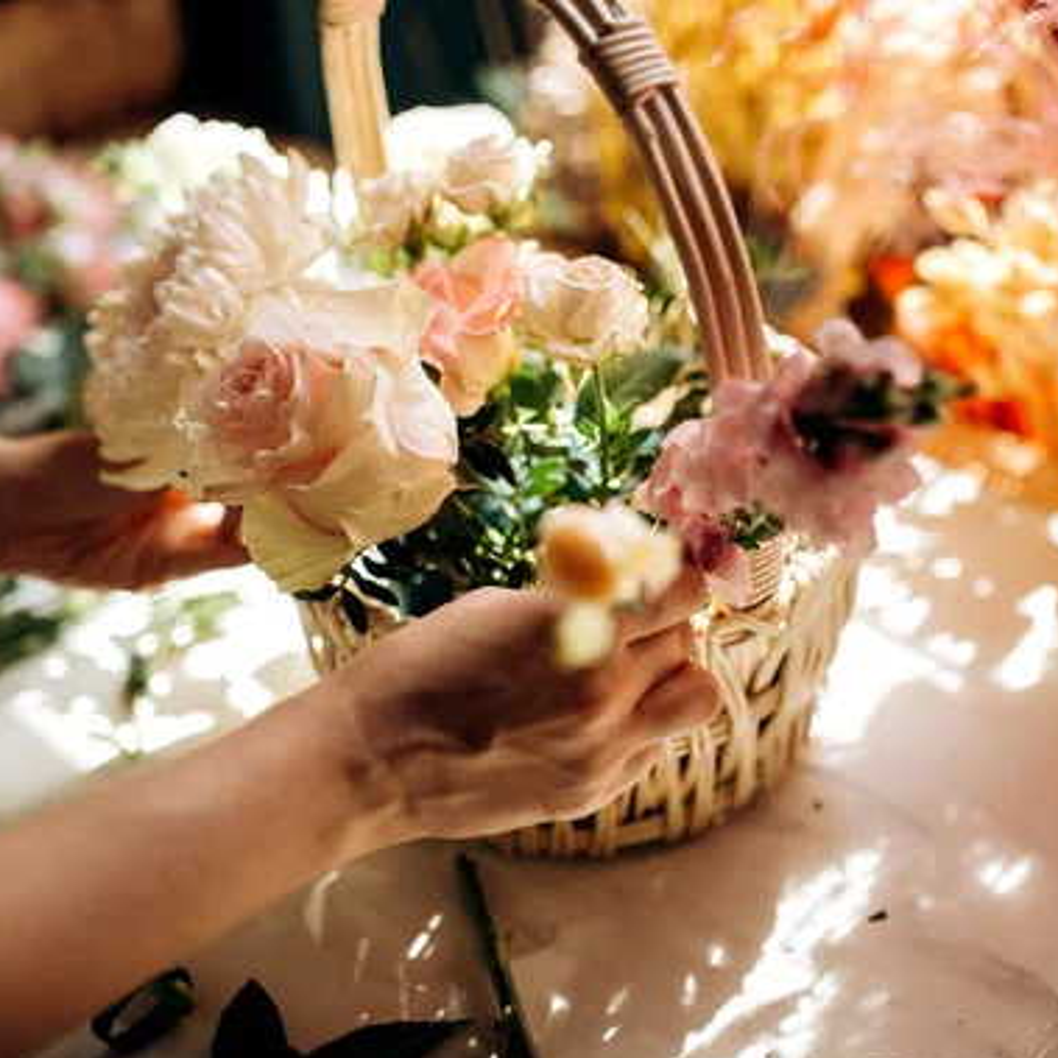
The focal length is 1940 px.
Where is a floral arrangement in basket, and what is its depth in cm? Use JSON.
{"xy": [467, 395], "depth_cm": 74.6}
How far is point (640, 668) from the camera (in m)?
0.690
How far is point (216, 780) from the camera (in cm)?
67.3
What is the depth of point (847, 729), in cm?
91.5
